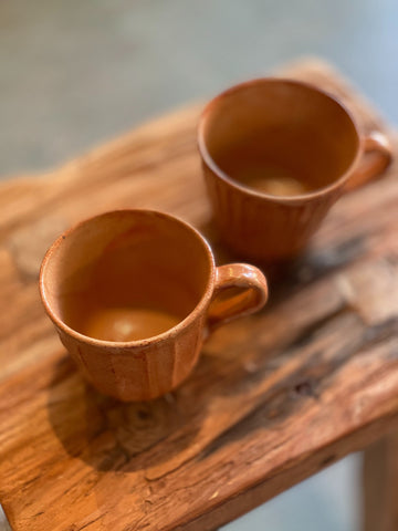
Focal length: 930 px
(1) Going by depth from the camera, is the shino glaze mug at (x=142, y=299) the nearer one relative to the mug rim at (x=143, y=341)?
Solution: no
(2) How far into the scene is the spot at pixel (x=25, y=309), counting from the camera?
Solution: 0.539 m
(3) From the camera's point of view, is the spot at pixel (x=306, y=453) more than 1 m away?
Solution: no
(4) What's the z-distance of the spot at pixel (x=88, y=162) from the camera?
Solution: 0.610 m
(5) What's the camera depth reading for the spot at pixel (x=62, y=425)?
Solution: 0.496 m
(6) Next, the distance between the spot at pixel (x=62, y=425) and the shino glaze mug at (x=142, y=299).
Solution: 0.083 m
